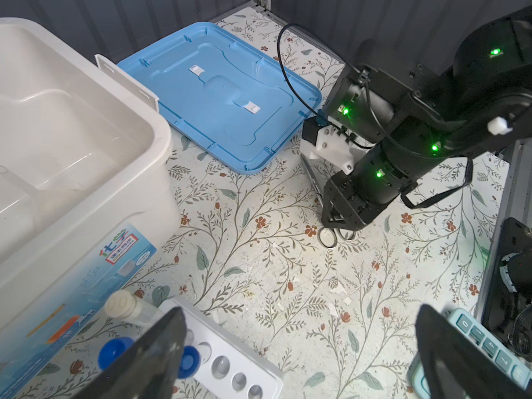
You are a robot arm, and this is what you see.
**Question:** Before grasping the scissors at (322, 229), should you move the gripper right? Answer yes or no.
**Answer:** Yes.

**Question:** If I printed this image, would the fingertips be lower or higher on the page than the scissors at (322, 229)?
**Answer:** Lower.

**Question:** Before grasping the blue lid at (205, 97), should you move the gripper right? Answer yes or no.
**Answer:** No.

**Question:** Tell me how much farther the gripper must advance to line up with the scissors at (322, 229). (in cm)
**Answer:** ~24 cm.

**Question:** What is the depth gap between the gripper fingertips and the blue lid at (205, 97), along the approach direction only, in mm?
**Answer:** ~414 mm.

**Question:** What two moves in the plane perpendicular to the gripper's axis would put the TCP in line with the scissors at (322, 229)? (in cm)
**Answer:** Right 4 cm, down 14 cm.

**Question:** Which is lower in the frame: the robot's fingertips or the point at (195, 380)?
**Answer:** The point at (195, 380).

